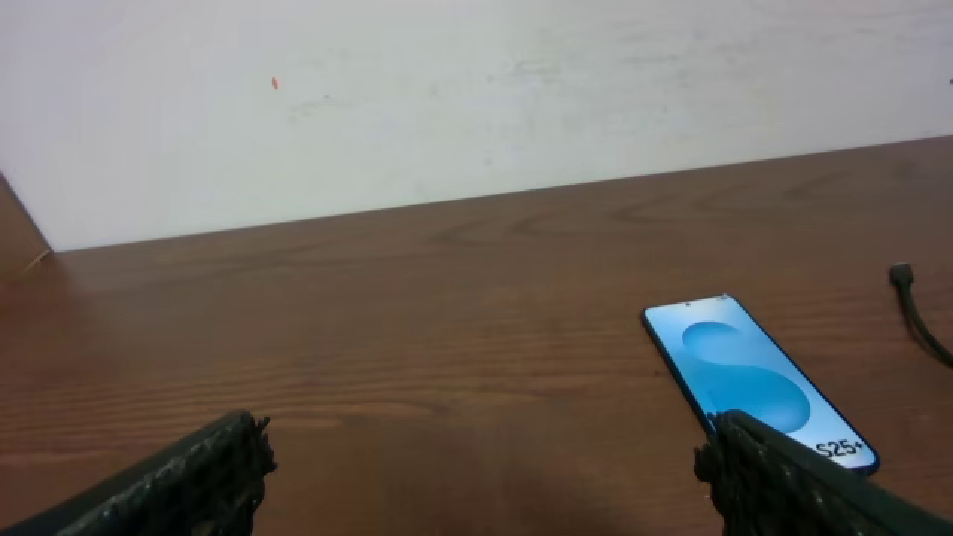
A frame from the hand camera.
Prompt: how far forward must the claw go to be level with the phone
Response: 17.7cm.

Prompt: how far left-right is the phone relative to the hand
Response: 16.4cm to the right.

